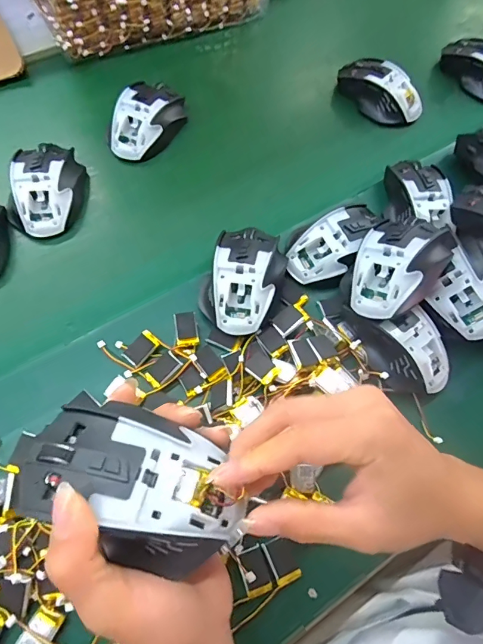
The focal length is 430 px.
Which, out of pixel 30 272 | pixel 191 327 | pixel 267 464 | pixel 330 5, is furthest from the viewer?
pixel 330 5

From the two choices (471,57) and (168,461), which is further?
(471,57)

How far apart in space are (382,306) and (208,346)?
15.7 cm

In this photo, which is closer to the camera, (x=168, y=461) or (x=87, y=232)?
(x=168, y=461)

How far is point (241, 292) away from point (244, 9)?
50.1 centimetres

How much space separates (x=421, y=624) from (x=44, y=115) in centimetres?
67.7

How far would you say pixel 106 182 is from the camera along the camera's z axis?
0.50 m

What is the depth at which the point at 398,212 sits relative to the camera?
17.96 inches

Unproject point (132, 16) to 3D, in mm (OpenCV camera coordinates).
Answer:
(-143, -403, 562)

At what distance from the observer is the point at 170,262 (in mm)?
487

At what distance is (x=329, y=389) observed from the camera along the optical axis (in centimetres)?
36.4

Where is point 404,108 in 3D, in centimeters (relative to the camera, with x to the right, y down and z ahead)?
(20.8, -27.2, 54.5)

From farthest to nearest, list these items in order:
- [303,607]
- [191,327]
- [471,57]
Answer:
[471,57] > [191,327] > [303,607]

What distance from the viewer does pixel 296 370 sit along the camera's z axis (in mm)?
376

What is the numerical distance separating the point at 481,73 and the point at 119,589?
2.311 feet

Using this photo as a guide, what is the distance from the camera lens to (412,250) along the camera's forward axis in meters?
0.36

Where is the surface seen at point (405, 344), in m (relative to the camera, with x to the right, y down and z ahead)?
(0.140, 0.019, 0.364)

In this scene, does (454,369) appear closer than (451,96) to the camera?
Yes

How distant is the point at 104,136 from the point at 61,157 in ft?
0.26

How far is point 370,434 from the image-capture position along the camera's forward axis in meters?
0.20

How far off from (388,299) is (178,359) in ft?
0.62

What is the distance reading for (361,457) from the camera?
0.660 ft

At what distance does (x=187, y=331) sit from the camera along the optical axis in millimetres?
389
